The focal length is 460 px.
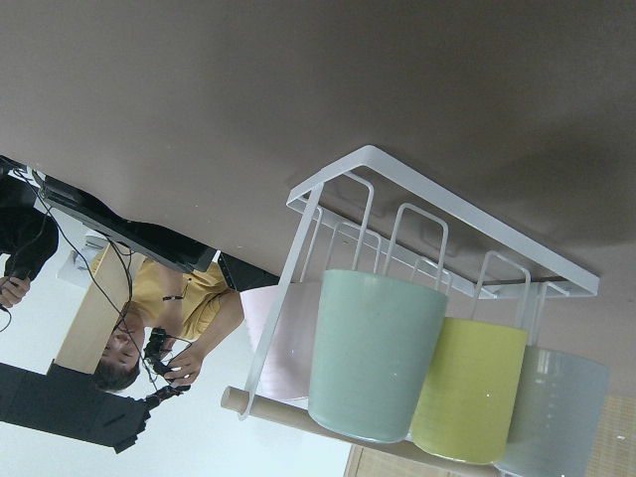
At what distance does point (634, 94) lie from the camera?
0.148 m

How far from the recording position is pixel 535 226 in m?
0.294

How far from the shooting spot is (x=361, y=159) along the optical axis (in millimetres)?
245

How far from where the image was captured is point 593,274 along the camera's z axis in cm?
35.0

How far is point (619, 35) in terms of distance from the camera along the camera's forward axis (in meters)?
0.125

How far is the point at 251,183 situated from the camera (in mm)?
357

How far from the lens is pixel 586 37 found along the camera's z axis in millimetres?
129

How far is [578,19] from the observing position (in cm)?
12.4
